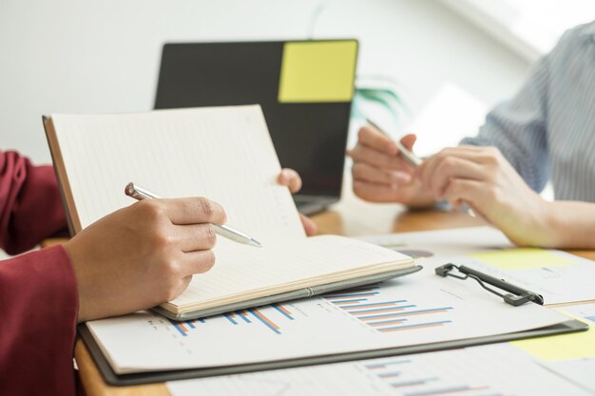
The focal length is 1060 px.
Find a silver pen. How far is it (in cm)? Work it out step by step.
Location: (217, 228)
Edges: (125, 187), (261, 246)
Apparent size = sqrt((261 - 125)^2 + (246 - 187)^2) = 148 px
Physical size ≈ 11.0 cm
Depth = focal length * physical size / apparent size = 1060 * 11.0 / 148 = 78.8 cm
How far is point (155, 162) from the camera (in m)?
0.876
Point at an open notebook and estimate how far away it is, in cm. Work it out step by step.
Location: (224, 179)
Edges: (50, 117), (404, 273)
Apparent size = sqrt((404 - 50)^2 + (273 - 117)^2) = 387 px
Physical size ≈ 31.3 cm
Depth = focal length * physical size / apparent size = 1060 * 31.3 / 387 = 85.7 cm
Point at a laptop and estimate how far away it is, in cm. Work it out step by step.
Location: (282, 97)
Edges: (166, 44), (345, 137)
Apparent size = sqrt((345 - 166)^2 + (137 - 44)^2) = 202 px
Physical size ≈ 22.6 cm
Depth = focal length * physical size / apparent size = 1060 * 22.6 / 202 = 118.6 cm
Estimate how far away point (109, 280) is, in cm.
70.5
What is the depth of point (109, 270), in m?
0.711
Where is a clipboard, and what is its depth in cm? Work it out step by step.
Location: (306, 362)
Edges: (101, 369), (587, 328)
Apparent size = sqrt((587 - 101)^2 + (369 - 328)^2) = 488 px
Physical size ≈ 29.5 cm
Depth = focal length * physical size / apparent size = 1060 * 29.5 / 488 = 64.1 cm
